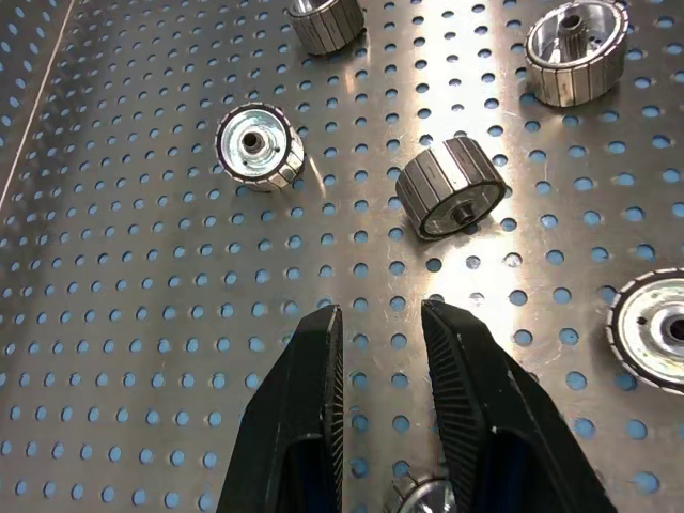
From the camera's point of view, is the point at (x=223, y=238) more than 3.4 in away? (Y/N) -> Y
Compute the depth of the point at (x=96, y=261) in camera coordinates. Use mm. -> It's roughly 224 mm from the lens.
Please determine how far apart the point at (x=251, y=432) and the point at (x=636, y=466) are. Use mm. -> About 132 mm apart.
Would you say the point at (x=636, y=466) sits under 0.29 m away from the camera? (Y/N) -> Y
